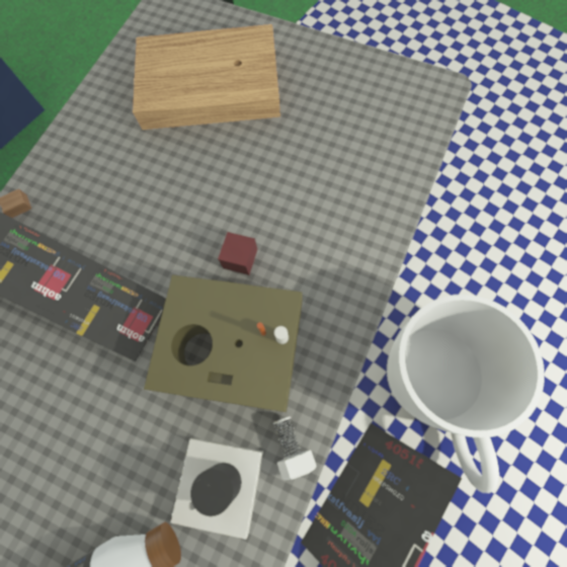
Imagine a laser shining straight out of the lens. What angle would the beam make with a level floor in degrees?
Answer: 72
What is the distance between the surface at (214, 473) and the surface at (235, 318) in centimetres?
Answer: 11.7
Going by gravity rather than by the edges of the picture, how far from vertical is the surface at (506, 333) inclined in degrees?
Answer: 2
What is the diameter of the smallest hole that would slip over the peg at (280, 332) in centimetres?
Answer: 1.0
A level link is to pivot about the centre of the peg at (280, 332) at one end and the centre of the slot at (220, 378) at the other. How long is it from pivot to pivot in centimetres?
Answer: 5.9
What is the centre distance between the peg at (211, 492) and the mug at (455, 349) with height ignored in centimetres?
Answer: 20.0
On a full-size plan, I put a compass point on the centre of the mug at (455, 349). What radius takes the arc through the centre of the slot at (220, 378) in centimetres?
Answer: 18.2
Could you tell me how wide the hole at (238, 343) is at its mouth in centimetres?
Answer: 0.7
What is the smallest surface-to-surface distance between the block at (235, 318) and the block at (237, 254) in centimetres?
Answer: 2.1
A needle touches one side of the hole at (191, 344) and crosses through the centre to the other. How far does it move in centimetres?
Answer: 3.4
